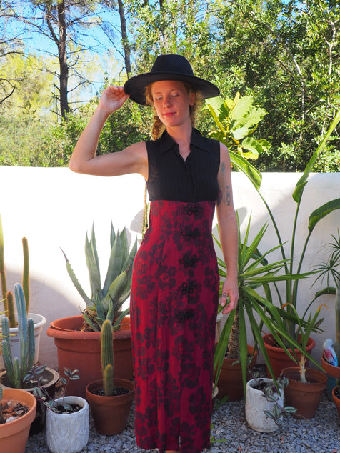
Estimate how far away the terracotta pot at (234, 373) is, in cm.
274.0
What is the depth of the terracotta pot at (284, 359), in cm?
278.5
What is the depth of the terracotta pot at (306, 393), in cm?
255.5
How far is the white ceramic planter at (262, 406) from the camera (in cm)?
241.4
